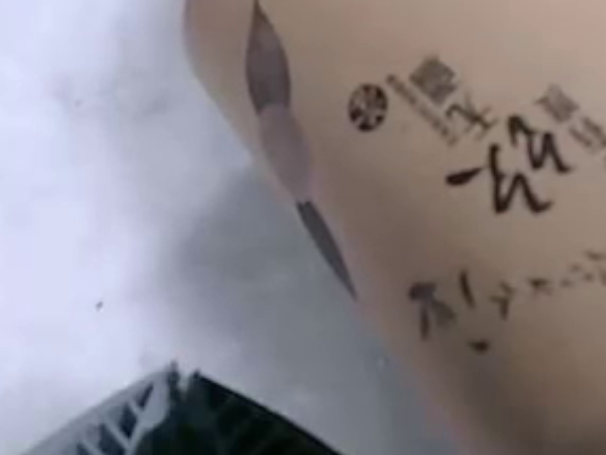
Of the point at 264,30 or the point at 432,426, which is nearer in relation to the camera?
the point at 264,30

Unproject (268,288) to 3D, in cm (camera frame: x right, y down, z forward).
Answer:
(-0.5, 0.9, 15.0)

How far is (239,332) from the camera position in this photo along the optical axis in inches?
5.86

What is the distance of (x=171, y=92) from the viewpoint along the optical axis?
0.159 metres

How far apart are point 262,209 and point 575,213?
72 millimetres

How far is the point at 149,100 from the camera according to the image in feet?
0.522

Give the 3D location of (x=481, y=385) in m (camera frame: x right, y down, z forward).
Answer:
(0.016, 0.015, 0.092)

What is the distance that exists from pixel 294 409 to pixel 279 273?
0.81 inches

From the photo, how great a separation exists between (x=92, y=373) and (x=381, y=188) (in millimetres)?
69

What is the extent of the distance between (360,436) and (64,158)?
0.065m

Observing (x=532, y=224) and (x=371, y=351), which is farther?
(x=371, y=351)

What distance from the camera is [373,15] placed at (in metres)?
0.102

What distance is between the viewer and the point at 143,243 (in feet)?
0.503

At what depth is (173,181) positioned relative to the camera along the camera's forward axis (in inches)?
6.12

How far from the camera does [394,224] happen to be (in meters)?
0.099

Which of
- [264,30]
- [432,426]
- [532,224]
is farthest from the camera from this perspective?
[432,426]

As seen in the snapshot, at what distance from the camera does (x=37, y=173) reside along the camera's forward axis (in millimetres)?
158

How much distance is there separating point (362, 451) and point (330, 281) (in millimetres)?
25

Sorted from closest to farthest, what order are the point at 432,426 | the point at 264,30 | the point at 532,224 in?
the point at 532,224
the point at 264,30
the point at 432,426

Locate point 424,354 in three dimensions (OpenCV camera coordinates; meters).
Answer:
(0.012, 0.013, 0.100)

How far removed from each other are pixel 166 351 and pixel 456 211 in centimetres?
6.8

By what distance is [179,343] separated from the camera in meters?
0.149

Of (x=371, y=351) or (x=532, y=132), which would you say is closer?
(x=532, y=132)
